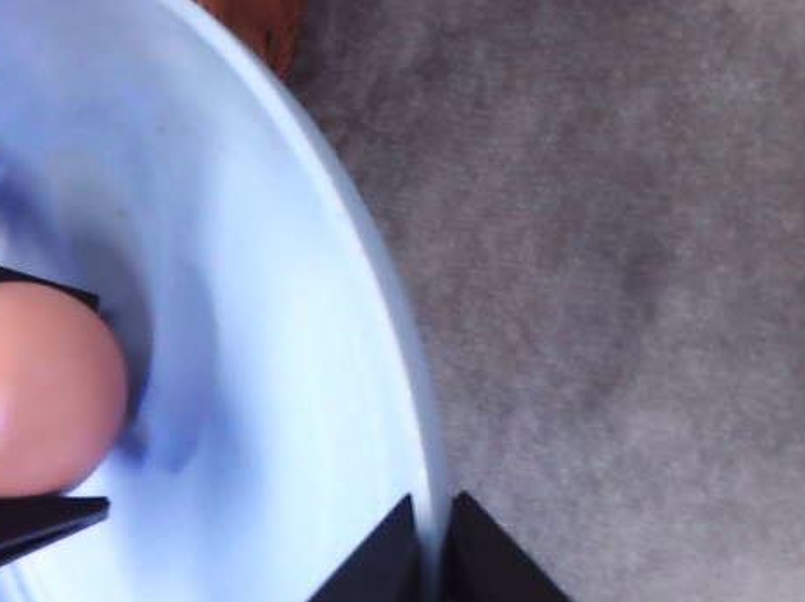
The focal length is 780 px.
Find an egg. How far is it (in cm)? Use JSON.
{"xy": [9, 381], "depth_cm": 15.5}
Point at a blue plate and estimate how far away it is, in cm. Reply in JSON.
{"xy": [90, 139], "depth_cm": 17.5}
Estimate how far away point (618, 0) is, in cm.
22.3
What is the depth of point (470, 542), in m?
0.104
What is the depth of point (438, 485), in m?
0.106
